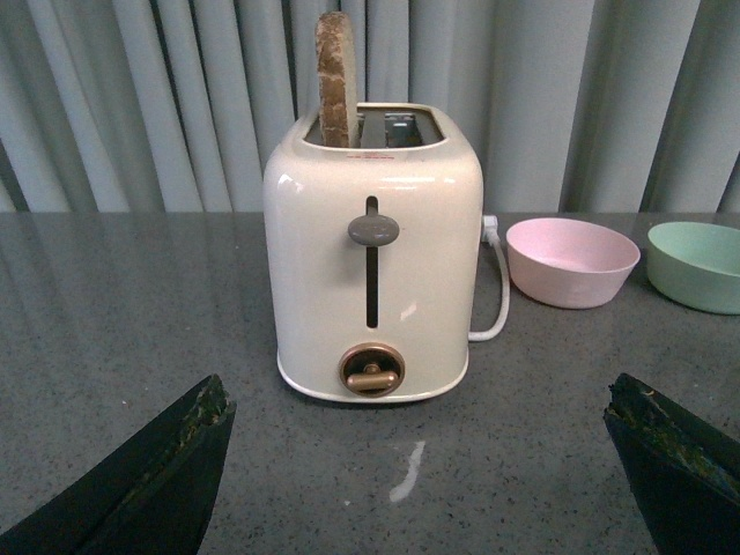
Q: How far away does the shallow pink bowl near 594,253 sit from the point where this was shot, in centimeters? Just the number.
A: 46.2
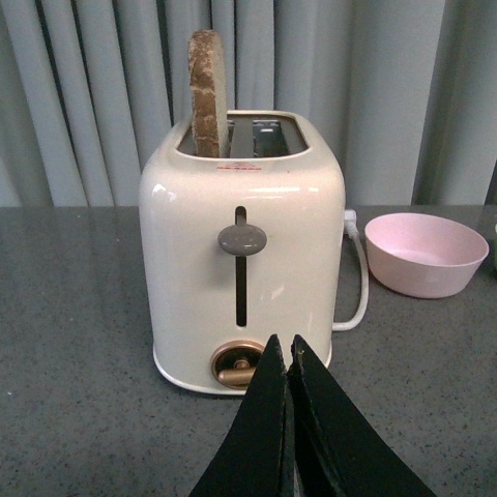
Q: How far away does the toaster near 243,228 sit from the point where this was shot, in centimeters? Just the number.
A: 20.7
